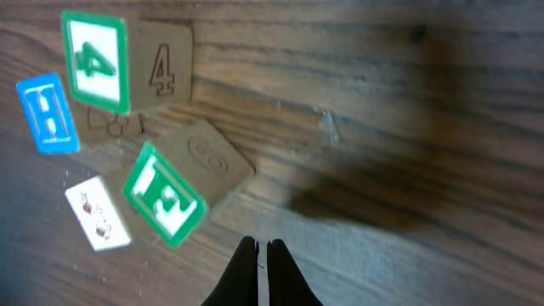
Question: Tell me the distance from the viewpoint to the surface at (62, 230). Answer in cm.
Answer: 19.9

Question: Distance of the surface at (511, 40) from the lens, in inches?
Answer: 2.7

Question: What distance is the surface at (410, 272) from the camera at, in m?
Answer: 0.096

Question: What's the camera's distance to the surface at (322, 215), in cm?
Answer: 10.5

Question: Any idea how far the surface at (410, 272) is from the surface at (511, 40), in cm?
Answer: 7.6

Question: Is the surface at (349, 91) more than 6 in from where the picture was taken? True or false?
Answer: false

